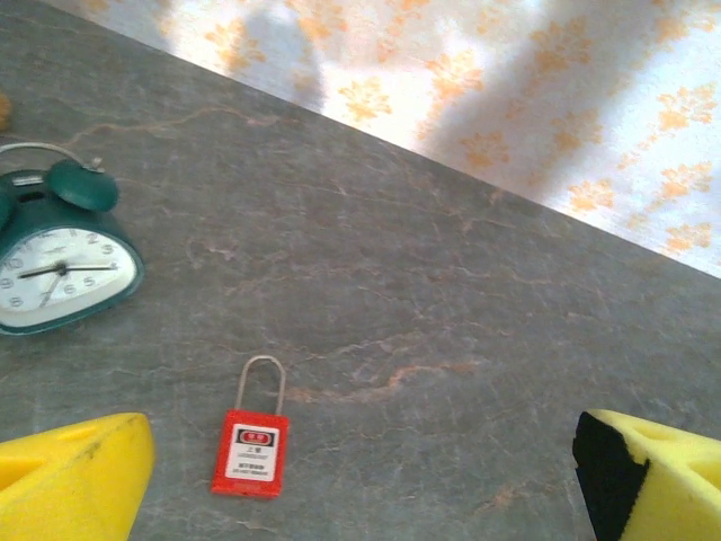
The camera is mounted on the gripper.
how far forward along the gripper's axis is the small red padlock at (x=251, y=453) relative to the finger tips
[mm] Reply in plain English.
Roughly 117 mm ahead of the tips.
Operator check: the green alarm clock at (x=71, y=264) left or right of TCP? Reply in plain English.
Confirmed: left.
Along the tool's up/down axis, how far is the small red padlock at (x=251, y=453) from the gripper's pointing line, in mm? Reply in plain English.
Target offset 138 mm down.
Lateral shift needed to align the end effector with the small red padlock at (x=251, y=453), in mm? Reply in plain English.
Best guess: 64 mm to the left.
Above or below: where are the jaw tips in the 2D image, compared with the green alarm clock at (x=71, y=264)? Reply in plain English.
In the 2D image, the jaw tips are below the green alarm clock at (x=71, y=264).
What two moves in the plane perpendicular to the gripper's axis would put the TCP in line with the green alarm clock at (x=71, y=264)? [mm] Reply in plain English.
Move the gripper 170 mm to the left and 37 mm down.
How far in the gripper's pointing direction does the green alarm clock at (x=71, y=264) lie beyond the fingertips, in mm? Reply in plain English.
Around 162 mm to go.
